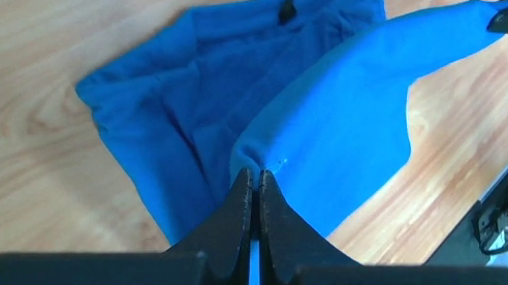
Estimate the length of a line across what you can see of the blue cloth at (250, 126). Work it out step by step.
Physical span ≈ 19.8 cm
Endpoints: (142, 197), (431, 9)
Span in pixels = √((431 − 142)² + (197 − 9)²) = 345 px
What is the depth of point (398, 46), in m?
0.199
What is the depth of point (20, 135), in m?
0.213
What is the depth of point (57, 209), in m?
0.231
